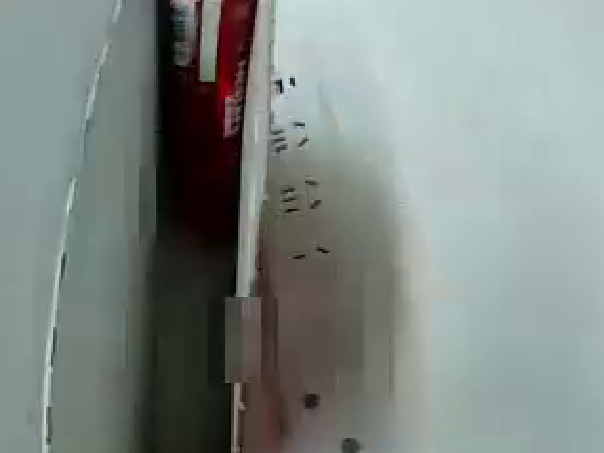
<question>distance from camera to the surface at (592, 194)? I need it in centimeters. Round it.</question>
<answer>Somewhere near 21 cm.</answer>
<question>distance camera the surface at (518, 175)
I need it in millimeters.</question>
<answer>Its depth is about 231 mm.</answer>
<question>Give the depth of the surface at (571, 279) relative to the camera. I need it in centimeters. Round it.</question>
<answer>Depth: 21 cm.</answer>
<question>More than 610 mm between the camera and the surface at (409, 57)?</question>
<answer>No.</answer>
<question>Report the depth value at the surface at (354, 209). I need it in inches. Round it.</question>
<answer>It's 10 in away.</answer>
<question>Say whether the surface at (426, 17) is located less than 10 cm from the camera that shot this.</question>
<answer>No.</answer>
